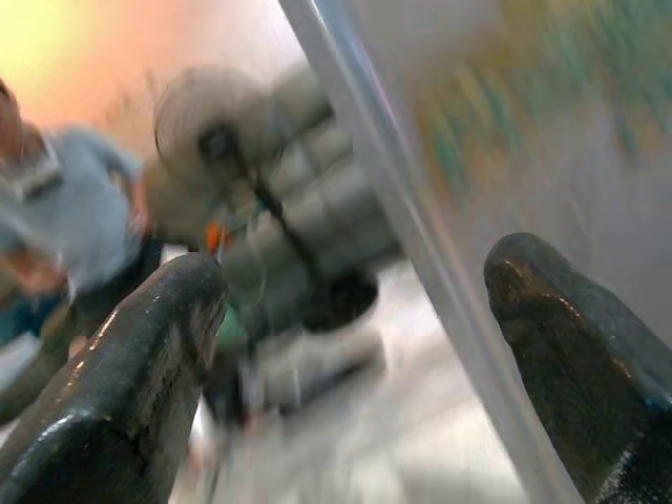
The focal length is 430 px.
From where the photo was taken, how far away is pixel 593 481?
0.221 feet

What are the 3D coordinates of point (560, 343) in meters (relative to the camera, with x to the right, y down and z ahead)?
(0.038, 0.017, 0.072)

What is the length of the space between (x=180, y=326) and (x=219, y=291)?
2.3 centimetres

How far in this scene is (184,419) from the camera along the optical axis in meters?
0.075

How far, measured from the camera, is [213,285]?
9.2cm

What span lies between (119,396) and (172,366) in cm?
1.3

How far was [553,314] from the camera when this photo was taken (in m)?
0.074

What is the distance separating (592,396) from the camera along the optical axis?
6.6 cm

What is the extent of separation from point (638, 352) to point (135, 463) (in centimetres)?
7.3

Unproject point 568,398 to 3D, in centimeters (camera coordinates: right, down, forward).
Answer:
(3.9, 2.6, 7.2)

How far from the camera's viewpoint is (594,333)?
6.4cm

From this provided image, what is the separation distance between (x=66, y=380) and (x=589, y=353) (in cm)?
7.6

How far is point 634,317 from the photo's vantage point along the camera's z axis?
0.067 meters

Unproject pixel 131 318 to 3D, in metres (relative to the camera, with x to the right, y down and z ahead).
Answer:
(-0.033, 0.012, 0.068)

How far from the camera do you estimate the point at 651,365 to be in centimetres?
5.8

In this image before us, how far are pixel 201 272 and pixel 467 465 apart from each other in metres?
0.934

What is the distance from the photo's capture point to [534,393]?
83 mm
